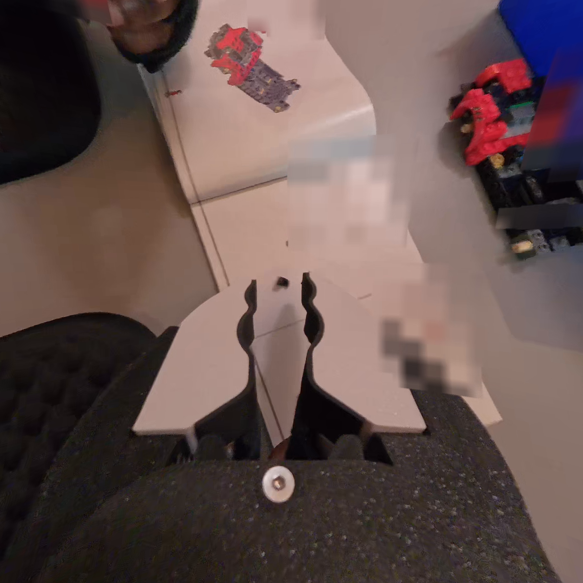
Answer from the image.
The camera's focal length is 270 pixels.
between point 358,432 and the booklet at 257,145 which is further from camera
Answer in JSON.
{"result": "booklet at 257,145"}
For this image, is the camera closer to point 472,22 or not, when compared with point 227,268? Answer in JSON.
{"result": false}
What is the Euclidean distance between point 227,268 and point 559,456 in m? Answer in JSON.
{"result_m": 0.226}
